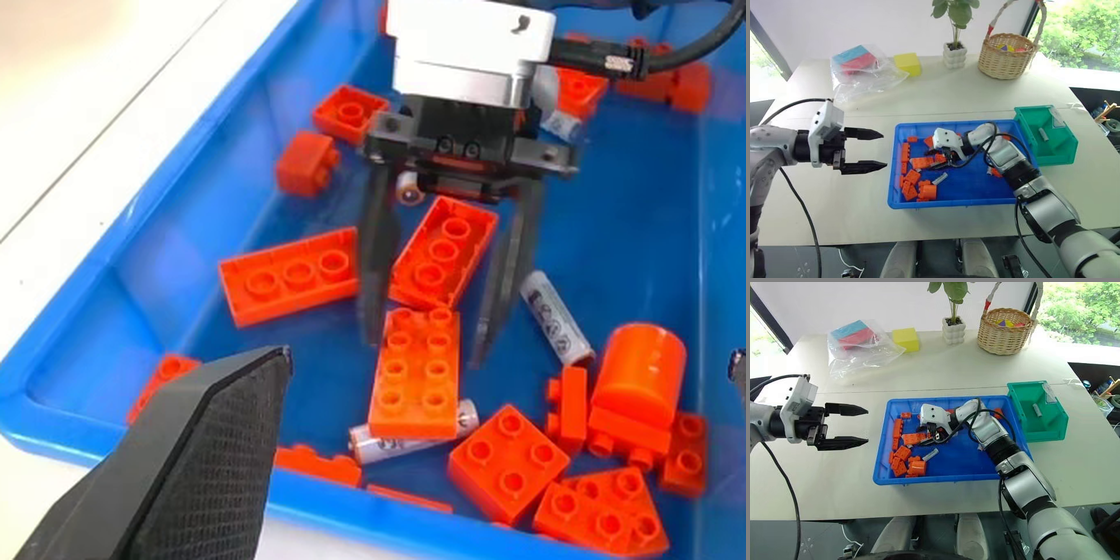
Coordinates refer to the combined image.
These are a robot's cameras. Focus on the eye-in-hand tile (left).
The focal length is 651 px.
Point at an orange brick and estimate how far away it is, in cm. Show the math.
Pixel: (417, 372)
Edges: (377, 369), (459, 376)
Size in the image = √((459 - 377)² + (376 - 369)²) = 82 px
Real size ≈ 2.9 cm
Depth = focal length · real size / size in the image = 651 · 2.9 / 82 = 23.0 cm
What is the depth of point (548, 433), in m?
0.229
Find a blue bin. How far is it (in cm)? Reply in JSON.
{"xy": [716, 336], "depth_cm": 25.2}
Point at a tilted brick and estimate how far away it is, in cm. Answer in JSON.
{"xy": [445, 250], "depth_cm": 27.6}
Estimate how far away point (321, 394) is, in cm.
23.9
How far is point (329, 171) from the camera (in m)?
0.307
